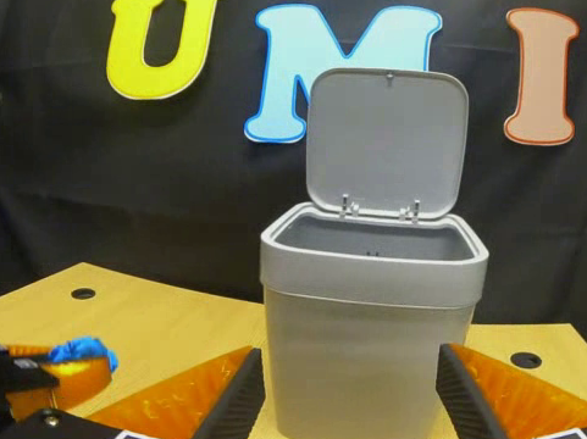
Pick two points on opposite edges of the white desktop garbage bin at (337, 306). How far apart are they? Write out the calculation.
Physical size ≈ 19.2 cm
Edge pixels: (261, 259), (487, 259)
Apparent size = 487 - 261 = 226 px
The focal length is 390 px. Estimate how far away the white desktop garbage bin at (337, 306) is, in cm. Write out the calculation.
Depth = focal length · physical size / apparent size = 390 · 19.2 / 226 = 33.1 cm
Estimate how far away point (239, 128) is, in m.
0.705
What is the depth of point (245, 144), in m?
0.708
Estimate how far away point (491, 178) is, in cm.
68.9
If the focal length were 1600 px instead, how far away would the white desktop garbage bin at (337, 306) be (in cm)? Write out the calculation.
Depth = focal length · physical size / apparent size = 1600 · 19.2 / 226 = 135.9 cm
